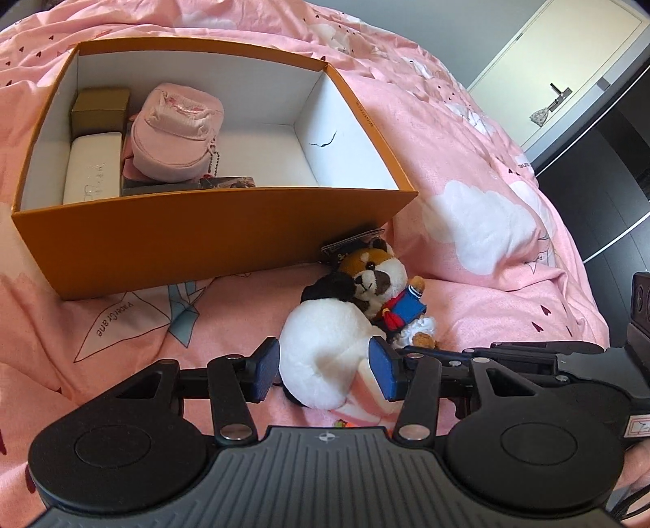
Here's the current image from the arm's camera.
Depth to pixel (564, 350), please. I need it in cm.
15.0 centimetres
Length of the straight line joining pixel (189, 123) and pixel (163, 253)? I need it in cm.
13.9 centimetres
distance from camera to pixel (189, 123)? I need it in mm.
238 millimetres
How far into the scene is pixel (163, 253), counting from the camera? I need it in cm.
18.4 centimetres
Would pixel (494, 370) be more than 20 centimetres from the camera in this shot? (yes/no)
no
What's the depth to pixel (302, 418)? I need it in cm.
22.2 centimetres
